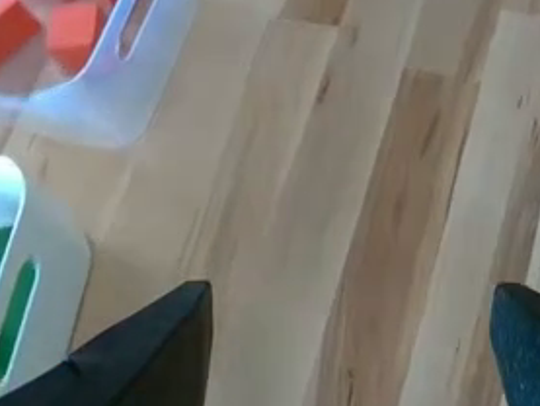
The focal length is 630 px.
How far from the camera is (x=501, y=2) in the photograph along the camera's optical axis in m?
0.357

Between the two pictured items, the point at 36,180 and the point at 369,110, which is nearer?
the point at 369,110

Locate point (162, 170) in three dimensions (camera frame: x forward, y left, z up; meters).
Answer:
(0.367, 0.061, 0.018)

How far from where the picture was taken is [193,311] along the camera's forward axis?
0.091m

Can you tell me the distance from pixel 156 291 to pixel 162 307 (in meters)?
0.254

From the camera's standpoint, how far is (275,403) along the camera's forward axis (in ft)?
1.007

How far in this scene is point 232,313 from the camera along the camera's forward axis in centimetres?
32.8

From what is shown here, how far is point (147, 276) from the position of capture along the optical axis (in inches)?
13.62

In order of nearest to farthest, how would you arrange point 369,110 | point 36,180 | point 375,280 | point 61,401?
point 61,401 → point 375,280 → point 369,110 → point 36,180

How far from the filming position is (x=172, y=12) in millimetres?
364

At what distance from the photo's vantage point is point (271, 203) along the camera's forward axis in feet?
1.131

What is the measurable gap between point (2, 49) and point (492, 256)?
0.324 m

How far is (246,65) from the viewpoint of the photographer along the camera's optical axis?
1.248 ft

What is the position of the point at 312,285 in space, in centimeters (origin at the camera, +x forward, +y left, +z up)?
(32.4, -2.2, -4.2)

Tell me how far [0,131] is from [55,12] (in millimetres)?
81

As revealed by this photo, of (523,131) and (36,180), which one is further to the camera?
(36,180)

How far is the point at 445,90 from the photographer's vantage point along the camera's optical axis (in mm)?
345

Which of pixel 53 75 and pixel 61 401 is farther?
pixel 53 75

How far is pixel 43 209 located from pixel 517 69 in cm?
25.7

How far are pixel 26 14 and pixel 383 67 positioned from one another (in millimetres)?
225

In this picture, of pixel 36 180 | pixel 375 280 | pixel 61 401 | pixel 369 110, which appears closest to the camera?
pixel 61 401

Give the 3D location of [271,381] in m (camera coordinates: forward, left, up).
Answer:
(0.311, -0.001, -0.088)

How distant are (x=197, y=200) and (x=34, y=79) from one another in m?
0.143
